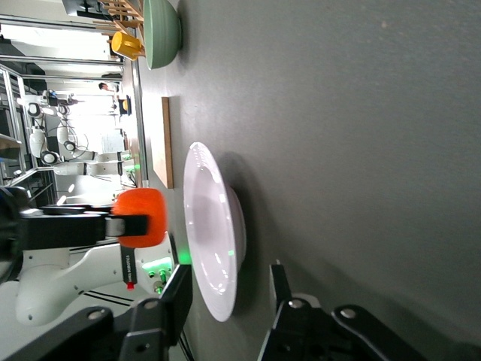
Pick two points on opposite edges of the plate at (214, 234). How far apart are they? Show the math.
True size ~ 18.9 cm
Edge pixels: (200, 143), (230, 315)
Size in the image = sqrt((230 - 200)**2 + (315 - 143)**2) = 175 px
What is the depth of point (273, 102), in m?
0.24
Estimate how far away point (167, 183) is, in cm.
75.9
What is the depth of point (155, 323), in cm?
10.3
